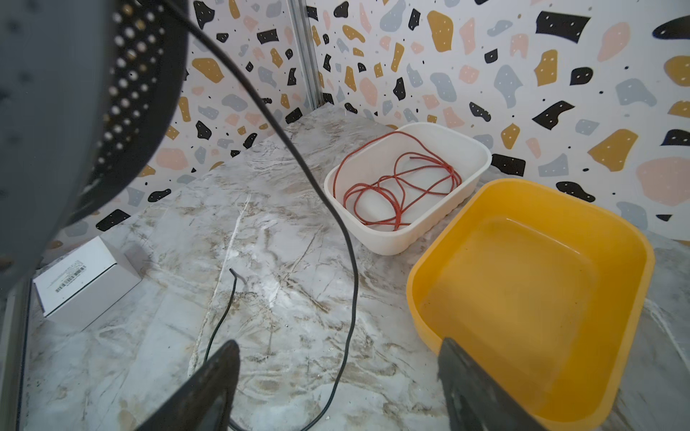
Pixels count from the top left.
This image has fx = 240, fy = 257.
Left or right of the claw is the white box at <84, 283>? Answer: left
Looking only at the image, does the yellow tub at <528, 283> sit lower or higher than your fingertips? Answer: higher
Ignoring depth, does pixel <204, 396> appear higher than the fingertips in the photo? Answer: no
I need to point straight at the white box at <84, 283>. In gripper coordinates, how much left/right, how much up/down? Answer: left by 34.5 centimeters; down by 14.3 centimeters
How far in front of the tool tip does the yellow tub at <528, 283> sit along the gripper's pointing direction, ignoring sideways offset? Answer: approximately 16.2 centimeters
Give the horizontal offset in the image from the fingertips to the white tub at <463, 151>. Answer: right by 21.3 centimeters
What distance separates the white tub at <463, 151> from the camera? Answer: approximately 40.6 centimeters
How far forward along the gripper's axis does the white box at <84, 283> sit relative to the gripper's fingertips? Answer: approximately 19.9 centimeters
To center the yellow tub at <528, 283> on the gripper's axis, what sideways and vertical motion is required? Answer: right by 23.2 centimeters; down by 11.6 centimeters
